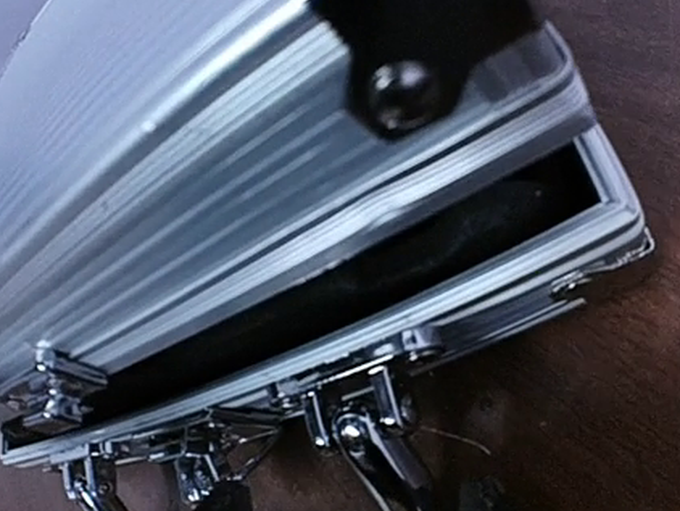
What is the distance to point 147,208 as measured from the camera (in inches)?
2.37

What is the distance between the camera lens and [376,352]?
85 millimetres

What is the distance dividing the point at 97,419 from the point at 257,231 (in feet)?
0.259

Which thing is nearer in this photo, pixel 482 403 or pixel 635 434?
pixel 635 434

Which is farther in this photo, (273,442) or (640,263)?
(273,442)

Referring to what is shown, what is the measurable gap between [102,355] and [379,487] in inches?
2.11

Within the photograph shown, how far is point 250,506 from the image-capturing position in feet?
0.327

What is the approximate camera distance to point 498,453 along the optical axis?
0.330 feet

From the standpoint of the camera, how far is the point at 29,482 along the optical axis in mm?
215

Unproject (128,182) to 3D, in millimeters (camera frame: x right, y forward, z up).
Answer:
(-24, 58, 8)

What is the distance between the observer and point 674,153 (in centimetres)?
9.6

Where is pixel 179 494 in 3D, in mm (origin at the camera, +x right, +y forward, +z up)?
(-49, 153, -74)

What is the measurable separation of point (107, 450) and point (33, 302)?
2.52 inches

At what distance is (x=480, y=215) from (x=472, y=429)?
53 mm

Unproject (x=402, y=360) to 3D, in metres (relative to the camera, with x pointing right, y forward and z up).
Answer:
(0.010, 0.085, -0.017)

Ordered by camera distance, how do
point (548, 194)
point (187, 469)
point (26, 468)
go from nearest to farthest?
point (548, 194)
point (187, 469)
point (26, 468)

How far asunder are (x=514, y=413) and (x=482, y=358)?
0.045 feet

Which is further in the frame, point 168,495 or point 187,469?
point 168,495

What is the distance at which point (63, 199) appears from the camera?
2.37 inches

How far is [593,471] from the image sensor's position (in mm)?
88

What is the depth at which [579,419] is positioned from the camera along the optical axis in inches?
3.67

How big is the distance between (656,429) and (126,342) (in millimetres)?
92

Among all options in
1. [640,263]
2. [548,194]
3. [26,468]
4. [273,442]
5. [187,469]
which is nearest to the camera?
[548,194]
